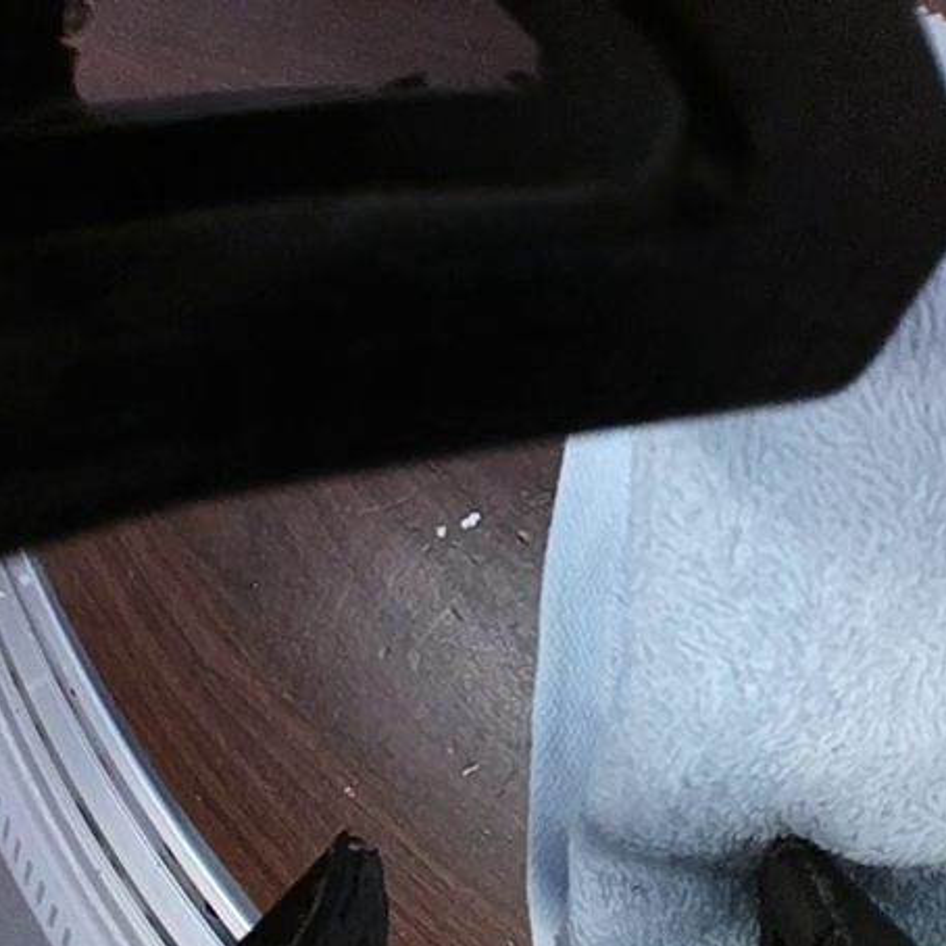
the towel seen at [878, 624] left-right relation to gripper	Right
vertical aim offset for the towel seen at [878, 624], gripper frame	Up: 1.5 inches
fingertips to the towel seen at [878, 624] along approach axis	0.3 inches
